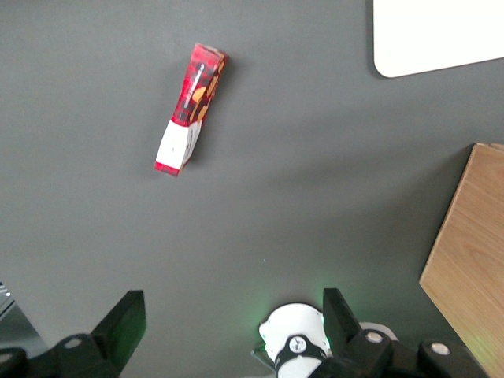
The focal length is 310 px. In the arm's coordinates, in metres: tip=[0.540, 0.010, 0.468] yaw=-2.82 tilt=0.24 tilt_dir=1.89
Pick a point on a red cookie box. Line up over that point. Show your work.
Red cookie box: pixel (189, 108)
Where the gripper would land: (246, 124)
Offset right in the picture ≈ -0.092 m
Offset up in the picture ≈ 0.040 m
Picture right, in the arm's axes = (cos(yaw), sin(yaw)) = (cos(-2.82), sin(-2.82)) = (-0.949, -0.316)
Picture up, in the arm's axes = (-sin(yaw), cos(yaw)) = (0.316, -0.949)
Move = offset right · picture right + offset up · picture up = -0.092 · (-0.949, -0.316) + 0.040 · (0.316, -0.949) = (0.100, -0.009) m
Target = tip + move = (0.540, 0.010) + (0.100, -0.009) = (0.640, 0.001) m
Distance to move = √(0.100² + (-0.009)²) = 0.100 m
Lined up before the move (within 0.02 m)? 0.100 ≥ 0.02, so no
